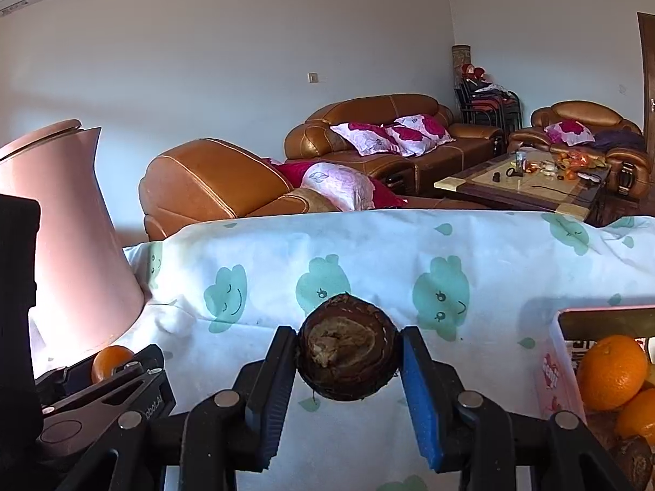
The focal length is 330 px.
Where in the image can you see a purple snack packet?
Not in the image.
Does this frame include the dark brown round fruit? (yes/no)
Yes.
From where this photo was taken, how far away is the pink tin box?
15.3 cm.
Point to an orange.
(110, 360)
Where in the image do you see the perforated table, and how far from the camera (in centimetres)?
Can't see any perforated table.
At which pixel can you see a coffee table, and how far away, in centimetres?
(520, 186), 145.0 cm
